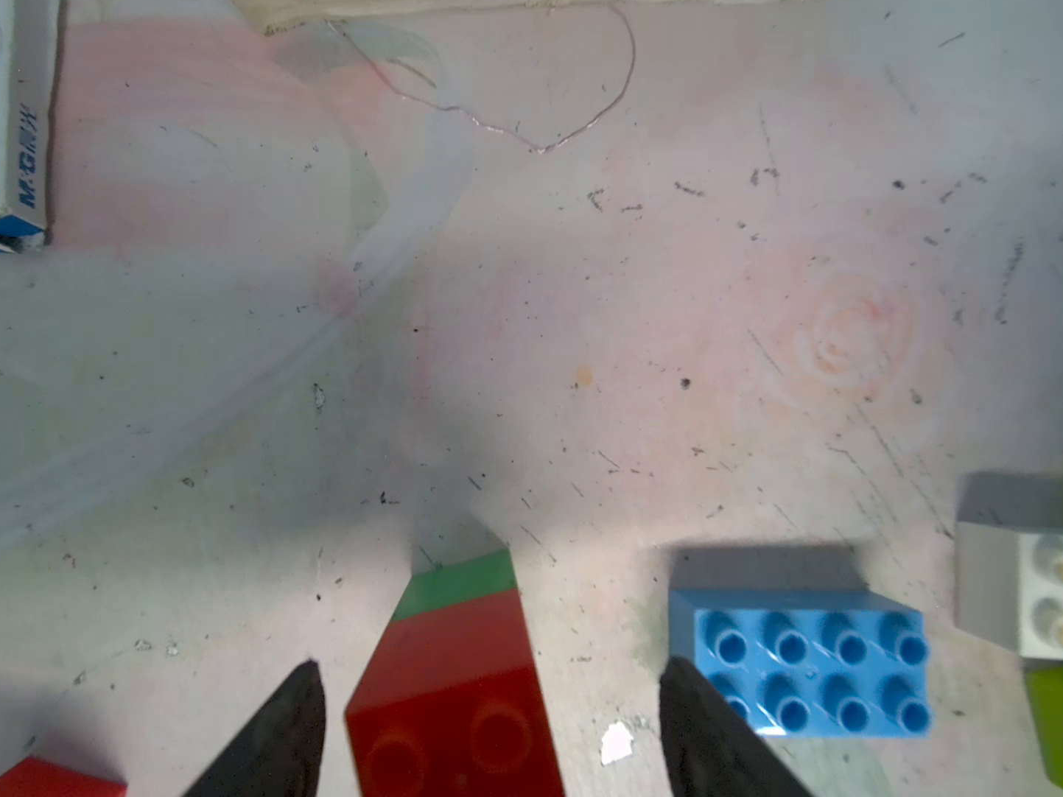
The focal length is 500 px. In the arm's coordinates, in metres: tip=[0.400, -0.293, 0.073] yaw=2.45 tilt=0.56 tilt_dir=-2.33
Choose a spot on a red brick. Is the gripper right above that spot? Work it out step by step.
Red brick: pixel (451, 725)
Where the gripper would land: (492, 667)
Error right in the image ~ -0.007 m
Error up in the image ~ -0.001 m
Image right, in the arm's axes = (cos(yaw), sin(yaw)) = (cos(2.45), sin(2.45)) = (-0.770, 0.638)
Image up, in the arm's axes = (-sin(yaw), cos(yaw)) = (-0.638, -0.770)
Move = error right * image right + error up * image up = -0.007 * (-0.770, 0.638) + (-0.001) * (-0.638, -0.770) = (0.006, -0.004) m
Goal = tip + move = (0.400, -0.293) + (0.006, -0.004) = (0.406, -0.297) m
Length of the move = sqrt(0.006**2 + (-0.004)**2) = 0.007 m
Lined up (within 0.02 m)? 0.007 < 0.02, so yes
